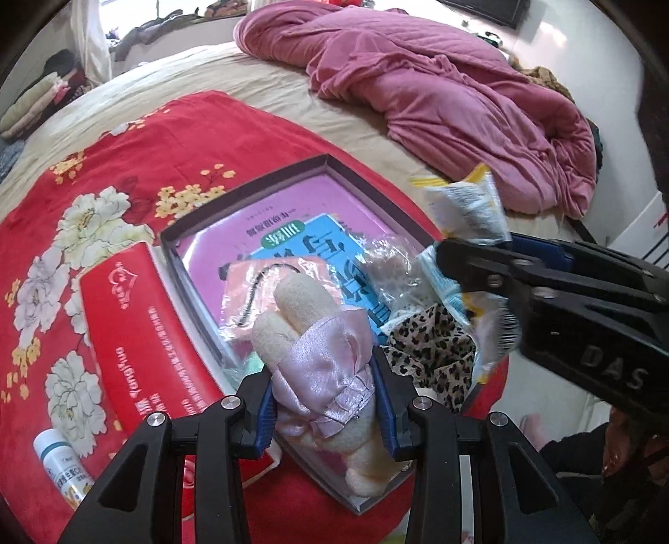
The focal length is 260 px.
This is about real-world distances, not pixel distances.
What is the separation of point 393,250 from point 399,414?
169 millimetres

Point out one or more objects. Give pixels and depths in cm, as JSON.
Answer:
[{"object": "red floral blanket", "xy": [176, 138], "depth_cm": 34.0}, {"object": "open dark-rimmed box", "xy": [247, 197], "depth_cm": 26.9}, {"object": "plush toy", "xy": [318, 356], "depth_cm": 8.7}, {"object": "leopard-print cloth", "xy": [435, 347], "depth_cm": 16.2}, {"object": "red carton", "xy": [130, 318], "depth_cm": 12.3}]

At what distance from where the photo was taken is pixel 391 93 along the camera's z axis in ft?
1.144

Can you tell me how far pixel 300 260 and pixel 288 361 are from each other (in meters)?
0.148

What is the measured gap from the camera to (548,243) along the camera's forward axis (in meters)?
0.096

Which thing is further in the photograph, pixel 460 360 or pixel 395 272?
pixel 395 272

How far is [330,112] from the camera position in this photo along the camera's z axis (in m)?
0.448

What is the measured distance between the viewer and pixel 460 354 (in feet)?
0.539

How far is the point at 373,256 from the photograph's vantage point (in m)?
0.222

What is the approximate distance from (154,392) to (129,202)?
298 mm

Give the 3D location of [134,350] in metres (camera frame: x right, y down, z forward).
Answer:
(-0.113, 0.037, 0.115)

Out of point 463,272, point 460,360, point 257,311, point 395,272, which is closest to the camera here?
point 463,272

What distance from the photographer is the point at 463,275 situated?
0.350ft

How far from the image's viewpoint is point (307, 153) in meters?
0.339

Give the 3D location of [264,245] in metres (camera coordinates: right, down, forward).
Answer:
(-0.067, -0.042, 0.255)

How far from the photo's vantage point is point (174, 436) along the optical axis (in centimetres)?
6.0

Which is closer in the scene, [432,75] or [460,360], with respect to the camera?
[460,360]

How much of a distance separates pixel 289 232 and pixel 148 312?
0.169m
